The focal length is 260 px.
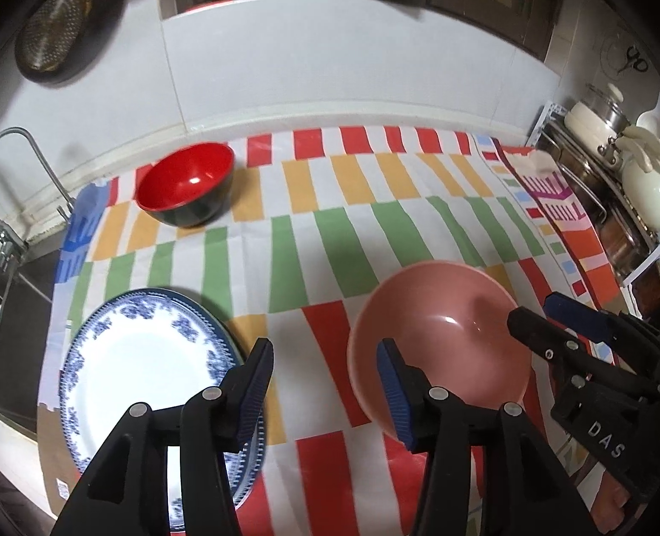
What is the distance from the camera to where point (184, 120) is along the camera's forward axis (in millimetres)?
307

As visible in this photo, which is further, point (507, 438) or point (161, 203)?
point (161, 203)

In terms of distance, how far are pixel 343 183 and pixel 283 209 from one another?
0.279 ft

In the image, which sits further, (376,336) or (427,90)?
(427,90)

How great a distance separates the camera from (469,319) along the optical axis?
18.0cm

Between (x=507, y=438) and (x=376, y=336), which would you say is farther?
(x=376, y=336)

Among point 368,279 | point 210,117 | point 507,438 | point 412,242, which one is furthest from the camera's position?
point 210,117

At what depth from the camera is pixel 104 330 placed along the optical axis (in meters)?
0.17

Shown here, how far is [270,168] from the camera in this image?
0.33m

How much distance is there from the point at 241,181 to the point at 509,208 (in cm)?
38.4

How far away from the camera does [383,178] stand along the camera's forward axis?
1.057 ft

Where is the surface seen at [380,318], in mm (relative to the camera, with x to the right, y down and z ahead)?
(34, 34, 170)

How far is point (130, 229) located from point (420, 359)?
0.36 metres

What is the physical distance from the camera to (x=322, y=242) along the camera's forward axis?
25.9 cm

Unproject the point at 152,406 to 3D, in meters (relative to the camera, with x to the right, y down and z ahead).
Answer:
(-0.147, 0.114, 0.157)

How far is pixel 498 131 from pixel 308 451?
0.61m

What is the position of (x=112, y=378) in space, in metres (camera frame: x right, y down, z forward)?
(-0.202, 0.100, 0.163)

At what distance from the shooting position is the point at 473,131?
0.40 metres

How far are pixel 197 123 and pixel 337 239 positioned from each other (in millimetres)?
293

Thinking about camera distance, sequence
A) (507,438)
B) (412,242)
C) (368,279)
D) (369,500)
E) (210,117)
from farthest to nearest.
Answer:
(210,117) > (412,242) > (368,279) > (369,500) > (507,438)

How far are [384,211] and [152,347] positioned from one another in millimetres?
275

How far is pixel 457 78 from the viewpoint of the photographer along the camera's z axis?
1.056ft

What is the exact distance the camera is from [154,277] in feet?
0.75
